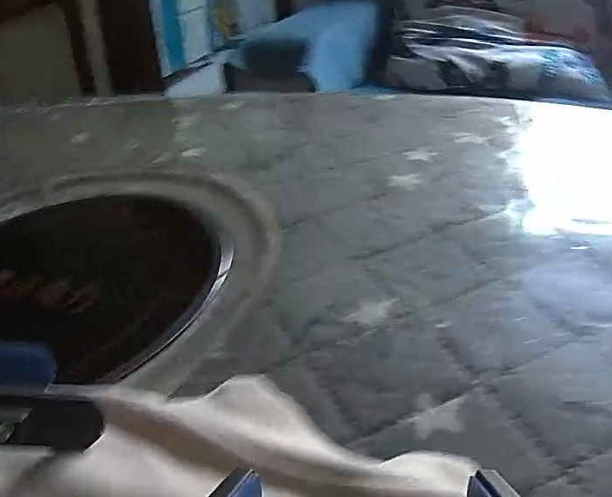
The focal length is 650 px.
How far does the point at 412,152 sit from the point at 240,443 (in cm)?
29.5

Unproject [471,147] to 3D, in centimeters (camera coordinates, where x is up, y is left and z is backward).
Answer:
(7.4, -11.7, -44.8)

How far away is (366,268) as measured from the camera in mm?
321

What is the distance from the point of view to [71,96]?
2559 mm

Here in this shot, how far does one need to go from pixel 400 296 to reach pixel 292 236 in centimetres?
8.5

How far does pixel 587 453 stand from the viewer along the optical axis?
19.9 centimetres

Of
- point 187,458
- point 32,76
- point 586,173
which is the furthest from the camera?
point 32,76

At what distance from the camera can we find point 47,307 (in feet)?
1.101

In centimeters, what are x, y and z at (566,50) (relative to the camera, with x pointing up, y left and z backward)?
(56.2, -69.7, -161.6)

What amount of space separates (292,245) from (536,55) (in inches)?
57.24

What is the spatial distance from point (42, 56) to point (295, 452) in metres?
2.688

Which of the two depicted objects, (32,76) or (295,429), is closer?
(295,429)

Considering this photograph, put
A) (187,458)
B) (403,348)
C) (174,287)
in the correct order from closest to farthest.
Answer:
(187,458)
(403,348)
(174,287)

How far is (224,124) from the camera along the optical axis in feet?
1.784

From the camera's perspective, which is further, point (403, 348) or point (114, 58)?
point (114, 58)

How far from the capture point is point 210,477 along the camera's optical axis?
0.194 m

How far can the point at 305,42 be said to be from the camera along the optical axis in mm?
1410

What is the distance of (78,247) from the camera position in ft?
1.286

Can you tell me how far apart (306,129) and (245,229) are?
0.161 m

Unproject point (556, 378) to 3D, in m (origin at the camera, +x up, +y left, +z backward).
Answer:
(-0.050, -0.098, -0.235)

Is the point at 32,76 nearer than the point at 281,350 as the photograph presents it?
No

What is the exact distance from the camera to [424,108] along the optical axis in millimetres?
528

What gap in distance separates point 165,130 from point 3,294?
243 millimetres
